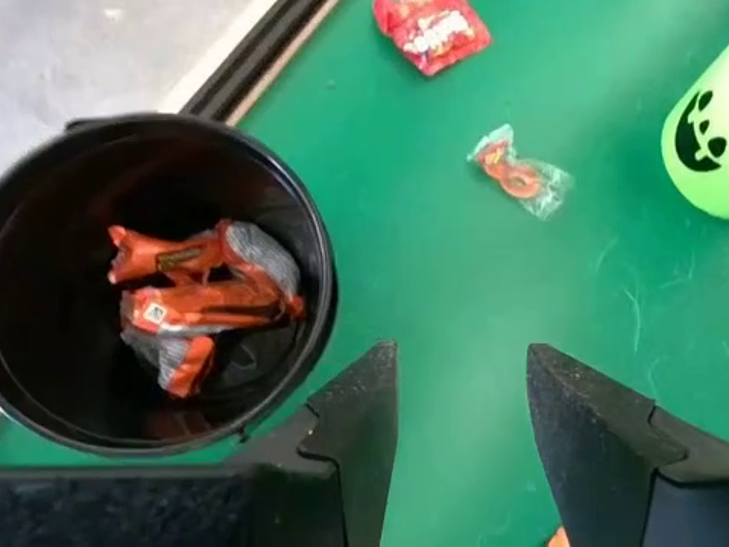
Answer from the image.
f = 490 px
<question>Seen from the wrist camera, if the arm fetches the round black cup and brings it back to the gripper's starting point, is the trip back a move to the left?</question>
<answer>no</answer>
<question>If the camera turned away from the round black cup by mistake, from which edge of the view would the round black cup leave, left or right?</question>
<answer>left</answer>
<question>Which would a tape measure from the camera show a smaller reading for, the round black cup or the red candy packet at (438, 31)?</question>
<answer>the round black cup</answer>
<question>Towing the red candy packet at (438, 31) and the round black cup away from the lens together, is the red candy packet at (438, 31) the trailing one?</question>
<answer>no</answer>
